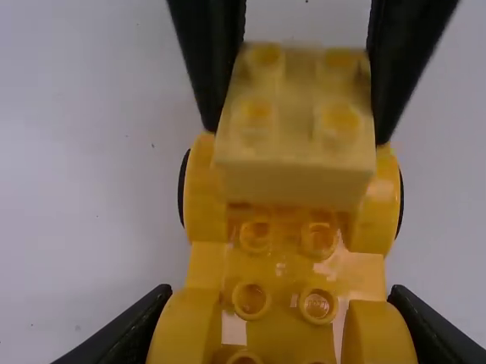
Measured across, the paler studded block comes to 3.3 cm.
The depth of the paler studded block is 7.1 cm.
